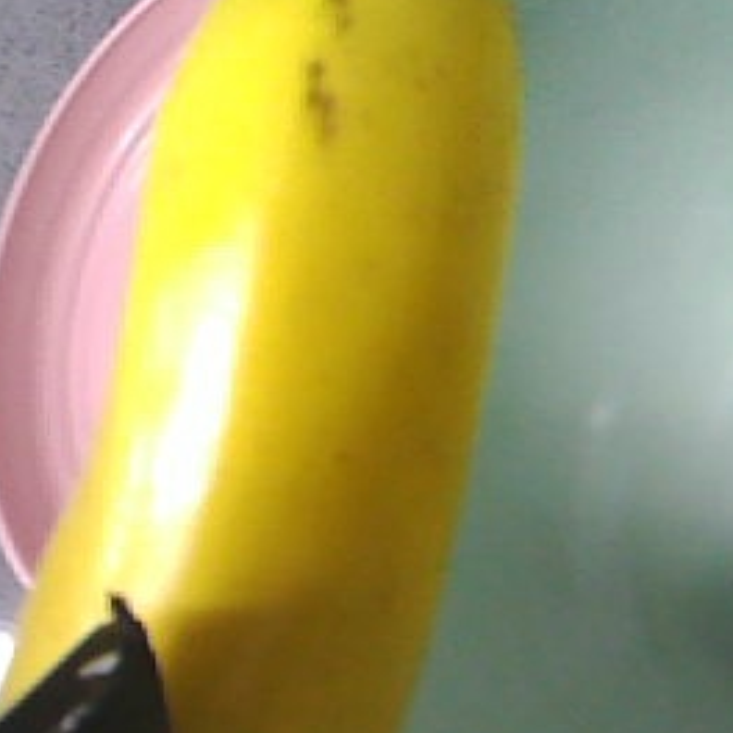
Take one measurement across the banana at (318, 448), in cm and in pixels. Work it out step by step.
Actual span ≈ 3.5 cm
Edges: (109, 391), (463, 488)
Span in pixels = √((463 - 109)² + (488 - 391)²) = 367 px
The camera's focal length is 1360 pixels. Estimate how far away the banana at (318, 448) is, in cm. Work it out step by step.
Depth = focal length × actual span / span in pixels = 1360 × 3.5 / 367 = 13.0 cm
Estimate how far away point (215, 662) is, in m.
0.119
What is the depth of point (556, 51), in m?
0.245
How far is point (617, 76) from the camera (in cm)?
24.8
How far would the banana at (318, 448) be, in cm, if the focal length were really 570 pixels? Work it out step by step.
Depth = focal length × actual span / span in pixels = 570 × 3.5 / 367 = 5.4 cm
